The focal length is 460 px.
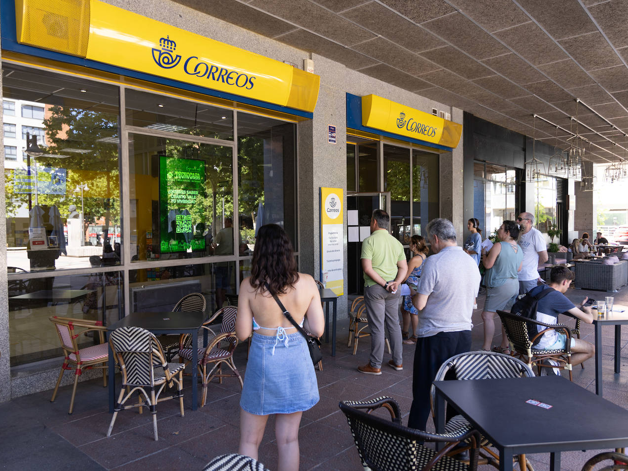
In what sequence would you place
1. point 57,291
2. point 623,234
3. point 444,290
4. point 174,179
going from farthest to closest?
point 623,234, point 174,179, point 57,291, point 444,290

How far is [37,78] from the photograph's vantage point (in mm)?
4466

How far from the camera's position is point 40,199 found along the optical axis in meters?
4.67

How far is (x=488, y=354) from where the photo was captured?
9.14 ft

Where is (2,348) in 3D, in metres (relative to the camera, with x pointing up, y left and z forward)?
(-0.99, 2.74, 4.00)

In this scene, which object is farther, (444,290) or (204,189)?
(204,189)

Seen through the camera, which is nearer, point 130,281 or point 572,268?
point 130,281

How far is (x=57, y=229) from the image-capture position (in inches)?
187

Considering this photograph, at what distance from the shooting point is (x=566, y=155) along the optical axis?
697 inches

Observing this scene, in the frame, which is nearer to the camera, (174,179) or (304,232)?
(174,179)

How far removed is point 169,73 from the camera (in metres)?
5.02

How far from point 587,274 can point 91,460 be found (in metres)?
11.3

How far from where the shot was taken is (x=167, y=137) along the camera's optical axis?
5521mm

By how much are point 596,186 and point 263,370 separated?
33466mm

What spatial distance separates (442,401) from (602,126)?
13.4 m

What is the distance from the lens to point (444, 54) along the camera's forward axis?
7.14m

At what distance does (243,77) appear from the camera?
18.9ft

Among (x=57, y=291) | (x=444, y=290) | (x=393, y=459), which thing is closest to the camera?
(x=393, y=459)

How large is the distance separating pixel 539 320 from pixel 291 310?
9.66 feet

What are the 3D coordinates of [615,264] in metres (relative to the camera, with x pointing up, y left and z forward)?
(-0.67, -7.00, 10.86)

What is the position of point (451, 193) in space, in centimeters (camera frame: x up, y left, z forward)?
(95, -316, 1063)

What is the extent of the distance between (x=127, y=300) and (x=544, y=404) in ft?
14.1

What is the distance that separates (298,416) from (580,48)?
23.5 ft
